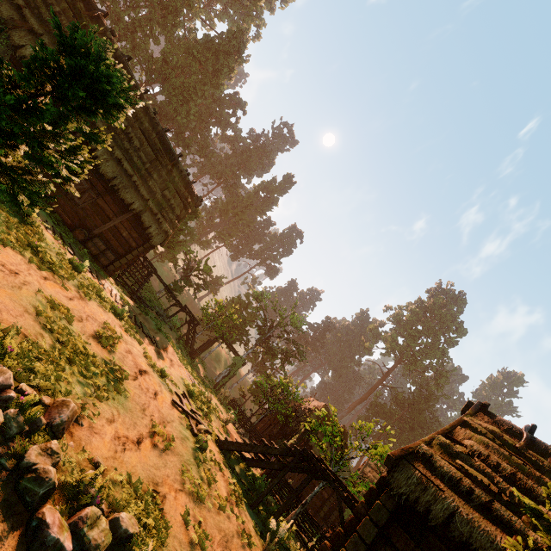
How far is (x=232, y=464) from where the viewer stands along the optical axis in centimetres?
938

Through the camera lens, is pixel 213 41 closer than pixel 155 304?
No

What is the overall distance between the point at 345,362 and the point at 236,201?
145 feet

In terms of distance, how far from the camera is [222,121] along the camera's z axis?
162 ft

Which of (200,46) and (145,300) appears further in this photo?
(200,46)

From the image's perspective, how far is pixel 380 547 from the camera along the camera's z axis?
214 inches

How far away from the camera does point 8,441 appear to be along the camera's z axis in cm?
339

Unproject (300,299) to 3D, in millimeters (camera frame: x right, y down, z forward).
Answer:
(6960, 6488, 75500)

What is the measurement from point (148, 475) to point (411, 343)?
57.9 metres

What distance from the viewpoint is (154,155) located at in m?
16.8

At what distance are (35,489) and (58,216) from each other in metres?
13.7

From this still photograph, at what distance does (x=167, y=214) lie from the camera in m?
17.1

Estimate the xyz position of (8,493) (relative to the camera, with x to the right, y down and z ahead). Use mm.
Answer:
(-3030, 2474, 3123)

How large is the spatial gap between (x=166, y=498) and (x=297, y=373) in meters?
73.8

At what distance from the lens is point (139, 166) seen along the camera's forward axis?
1551 cm

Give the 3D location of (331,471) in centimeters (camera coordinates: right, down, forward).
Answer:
(182, 641, 902)

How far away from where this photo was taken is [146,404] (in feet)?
23.5

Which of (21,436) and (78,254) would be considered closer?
(21,436)

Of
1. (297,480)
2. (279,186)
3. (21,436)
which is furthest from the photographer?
(279,186)

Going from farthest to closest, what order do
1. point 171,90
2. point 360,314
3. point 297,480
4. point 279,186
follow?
point 360,314, point 279,186, point 171,90, point 297,480

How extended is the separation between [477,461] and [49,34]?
2170 centimetres

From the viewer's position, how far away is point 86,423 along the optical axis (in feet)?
16.0

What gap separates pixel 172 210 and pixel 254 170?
150ft
